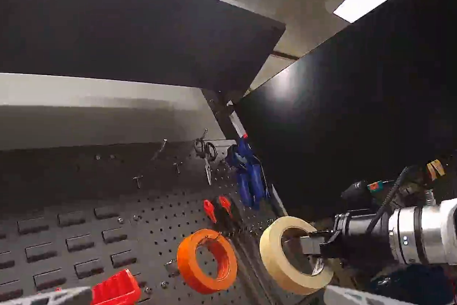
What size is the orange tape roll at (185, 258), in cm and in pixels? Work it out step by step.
Actual span ≈ 11.8 cm
Edge pixels: (199, 230), (214, 292)
Span in pixels = √((214 - 199)² + (292 - 230)²) = 64 px
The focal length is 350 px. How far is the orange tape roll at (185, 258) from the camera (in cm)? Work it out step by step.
Depth = focal length × actual span / span in pixels = 350 × 11.8 / 64 = 64.5 cm
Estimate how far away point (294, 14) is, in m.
1.274
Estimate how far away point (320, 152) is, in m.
0.802
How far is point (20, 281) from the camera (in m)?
0.557
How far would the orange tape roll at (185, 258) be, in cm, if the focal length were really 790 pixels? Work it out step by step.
Depth = focal length × actual span / span in pixels = 790 × 11.8 / 64 = 145.7 cm
